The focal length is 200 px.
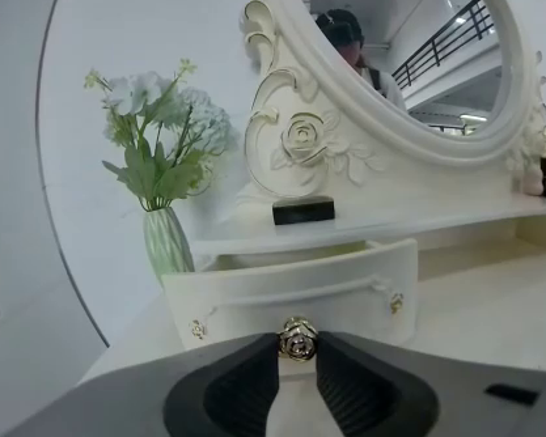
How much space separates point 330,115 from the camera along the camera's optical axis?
25.2 cm

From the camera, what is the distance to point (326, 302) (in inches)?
4.20

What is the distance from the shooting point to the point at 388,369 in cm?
5.3

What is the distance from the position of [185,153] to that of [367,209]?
230 millimetres

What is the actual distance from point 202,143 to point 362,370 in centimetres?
25.3

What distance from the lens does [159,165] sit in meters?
0.214

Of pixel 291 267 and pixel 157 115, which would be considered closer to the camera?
pixel 291 267

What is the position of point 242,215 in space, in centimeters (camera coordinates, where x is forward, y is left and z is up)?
(30.4, 4.6, 0.5)

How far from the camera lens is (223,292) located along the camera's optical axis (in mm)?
113

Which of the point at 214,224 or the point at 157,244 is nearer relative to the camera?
the point at 157,244

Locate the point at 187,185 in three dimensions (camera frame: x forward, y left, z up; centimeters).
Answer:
(24.1, 10.7, 4.2)

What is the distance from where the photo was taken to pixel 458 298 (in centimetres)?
14.8

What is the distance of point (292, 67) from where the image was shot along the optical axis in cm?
23.8

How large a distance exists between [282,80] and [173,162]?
0.590 ft

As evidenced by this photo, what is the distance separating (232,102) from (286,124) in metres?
0.090

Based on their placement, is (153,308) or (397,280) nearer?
(397,280)

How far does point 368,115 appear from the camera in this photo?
0.762ft

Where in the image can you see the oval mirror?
[403,17]

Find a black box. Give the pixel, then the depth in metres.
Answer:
(304, 211), 0.193 metres

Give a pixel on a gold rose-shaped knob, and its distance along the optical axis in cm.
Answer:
[295,339], 9.8 cm
